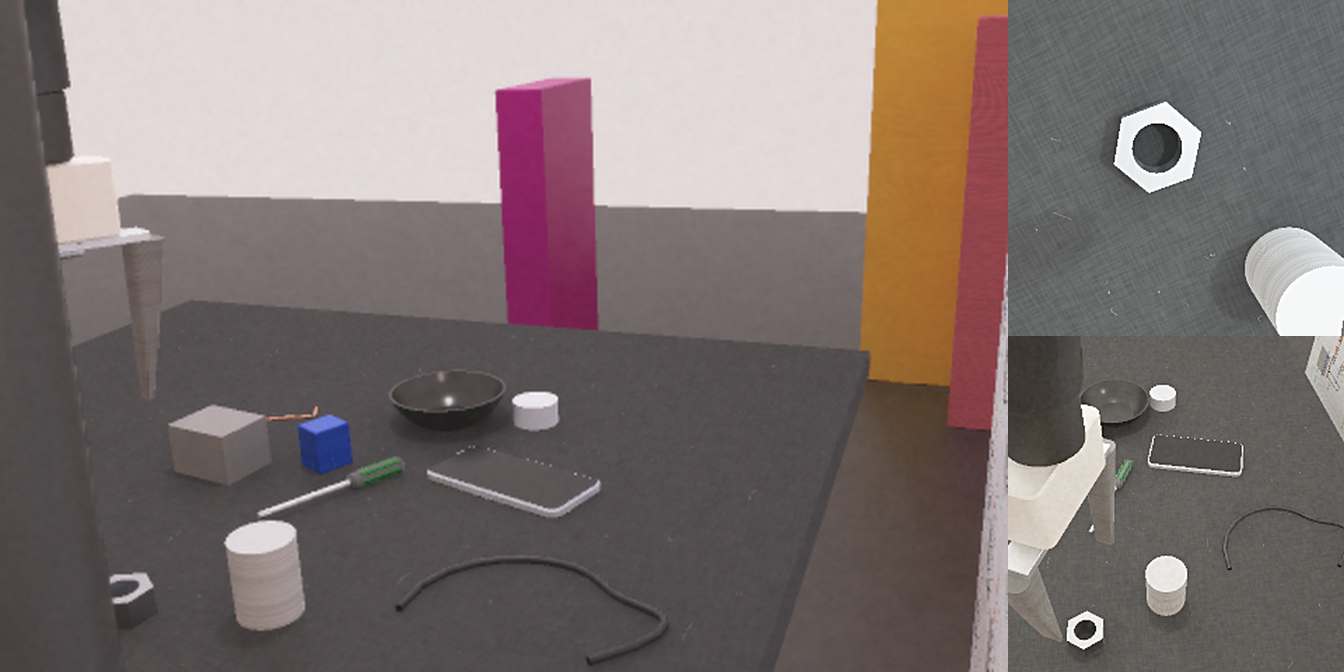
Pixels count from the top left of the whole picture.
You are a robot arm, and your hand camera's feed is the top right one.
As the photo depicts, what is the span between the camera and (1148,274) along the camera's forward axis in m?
0.255

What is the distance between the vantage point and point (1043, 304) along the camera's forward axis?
0.252 metres

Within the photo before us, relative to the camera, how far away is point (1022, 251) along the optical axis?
0.246 meters

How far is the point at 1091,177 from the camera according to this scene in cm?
24.3

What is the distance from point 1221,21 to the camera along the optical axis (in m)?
0.237

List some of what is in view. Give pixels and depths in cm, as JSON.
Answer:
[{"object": "cylinder", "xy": [1308, 291], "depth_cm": 20.4}, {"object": "nut", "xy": [1166, 170], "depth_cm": 22.7}]

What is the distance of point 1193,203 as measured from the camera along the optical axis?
0.824ft

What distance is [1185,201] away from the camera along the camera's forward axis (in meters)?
0.250

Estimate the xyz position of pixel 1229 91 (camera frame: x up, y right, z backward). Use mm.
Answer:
(38, 27, -243)

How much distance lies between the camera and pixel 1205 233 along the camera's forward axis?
25.5 centimetres
